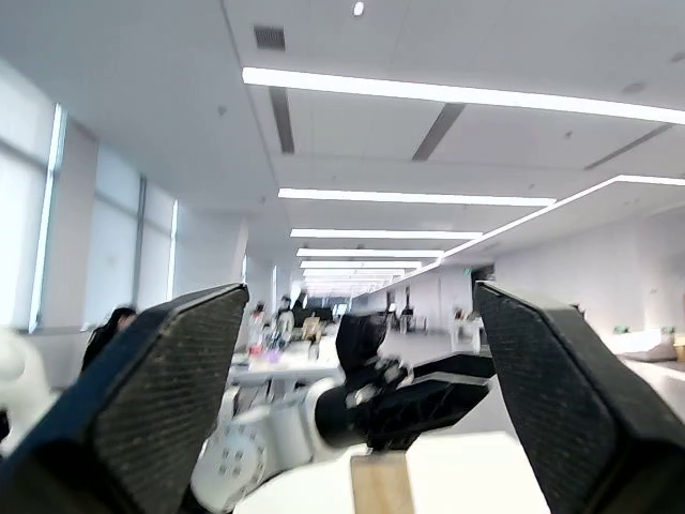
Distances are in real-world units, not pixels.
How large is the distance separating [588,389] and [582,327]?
12 millimetres

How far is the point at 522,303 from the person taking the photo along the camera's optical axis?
74 mm

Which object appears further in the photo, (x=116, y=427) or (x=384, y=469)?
(x=384, y=469)

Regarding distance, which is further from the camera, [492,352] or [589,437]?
[492,352]

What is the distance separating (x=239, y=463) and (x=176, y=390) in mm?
243

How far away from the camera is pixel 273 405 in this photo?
284 millimetres

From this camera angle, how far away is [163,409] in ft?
0.220

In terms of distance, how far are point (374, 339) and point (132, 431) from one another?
21.6 centimetres

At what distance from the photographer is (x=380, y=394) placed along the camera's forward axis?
0.237 m

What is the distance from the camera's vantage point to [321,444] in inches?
10.53

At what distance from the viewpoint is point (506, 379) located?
8.3cm

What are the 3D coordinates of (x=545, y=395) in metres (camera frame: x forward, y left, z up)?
(0.068, -0.039, -0.026)

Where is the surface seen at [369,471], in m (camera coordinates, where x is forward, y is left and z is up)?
(0.221, -0.009, -0.134)

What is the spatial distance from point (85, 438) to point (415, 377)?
217 mm

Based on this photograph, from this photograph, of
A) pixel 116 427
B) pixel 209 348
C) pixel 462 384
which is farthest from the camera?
pixel 462 384

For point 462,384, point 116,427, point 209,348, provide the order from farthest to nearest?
point 462,384 → point 209,348 → point 116,427

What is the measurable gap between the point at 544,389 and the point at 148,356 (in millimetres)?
81

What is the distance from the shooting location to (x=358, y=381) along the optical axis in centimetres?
25.4

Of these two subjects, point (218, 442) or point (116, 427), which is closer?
point (116, 427)

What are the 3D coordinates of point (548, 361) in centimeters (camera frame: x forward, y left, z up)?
(6.6, -3.9, -1.8)

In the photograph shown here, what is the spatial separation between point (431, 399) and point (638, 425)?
168 millimetres

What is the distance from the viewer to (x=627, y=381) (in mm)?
61

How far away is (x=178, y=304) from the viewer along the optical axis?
0.238 feet
